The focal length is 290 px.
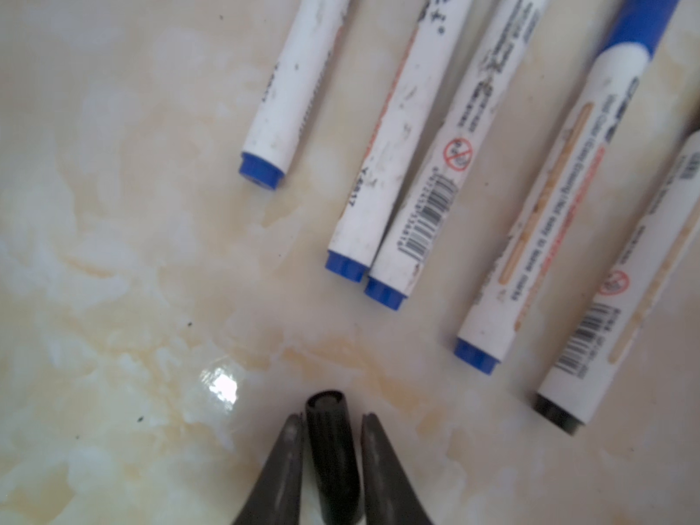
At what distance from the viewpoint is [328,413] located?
87mm

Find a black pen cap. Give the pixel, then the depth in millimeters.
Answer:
(330, 455), 87 millimeters

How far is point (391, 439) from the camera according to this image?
0.100 metres

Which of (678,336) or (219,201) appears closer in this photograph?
(219,201)

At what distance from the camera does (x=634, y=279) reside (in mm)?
98

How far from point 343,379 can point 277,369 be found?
22 mm

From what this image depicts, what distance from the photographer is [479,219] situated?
104 mm

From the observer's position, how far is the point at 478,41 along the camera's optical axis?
10.2 cm

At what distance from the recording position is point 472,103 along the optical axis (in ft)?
0.291

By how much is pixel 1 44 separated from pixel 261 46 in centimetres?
7.9

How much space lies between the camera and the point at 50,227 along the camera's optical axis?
8.7 cm

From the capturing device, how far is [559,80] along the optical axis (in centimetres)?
10.6

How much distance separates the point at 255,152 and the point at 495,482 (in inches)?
5.08

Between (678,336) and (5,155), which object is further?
(678,336)

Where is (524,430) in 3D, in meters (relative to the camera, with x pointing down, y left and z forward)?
(0.055, -0.061, 0.106)

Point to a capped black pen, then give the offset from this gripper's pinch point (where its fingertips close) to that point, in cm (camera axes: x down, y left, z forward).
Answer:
[642,272], offset (-4.8, -9.8, 0.4)

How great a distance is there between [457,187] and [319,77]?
0.167ft

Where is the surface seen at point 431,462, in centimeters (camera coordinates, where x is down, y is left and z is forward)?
(6.4, -2.7, 10.2)
